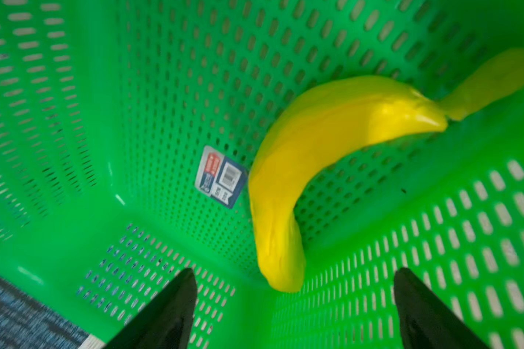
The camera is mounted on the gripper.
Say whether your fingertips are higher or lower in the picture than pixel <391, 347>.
In the picture, the fingertips appear higher than pixel <391, 347>.
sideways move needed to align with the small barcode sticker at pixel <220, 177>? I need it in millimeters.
Roughly 61 mm to the left for the small barcode sticker at pixel <220, 177>.
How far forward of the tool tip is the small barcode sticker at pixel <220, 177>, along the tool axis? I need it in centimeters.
The small barcode sticker at pixel <220, 177>: 10 cm.
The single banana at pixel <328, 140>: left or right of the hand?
For the single banana at pixel <328, 140>, it's right.
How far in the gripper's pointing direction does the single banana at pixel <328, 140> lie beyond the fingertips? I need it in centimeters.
4 cm more.
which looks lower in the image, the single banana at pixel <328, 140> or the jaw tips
The jaw tips are lower in the image.
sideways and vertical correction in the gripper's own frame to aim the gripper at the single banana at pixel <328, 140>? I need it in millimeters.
The in-plane displacement from the gripper axis to the single banana at pixel <328, 140> amounts to 14 mm to the right and 38 mm up.
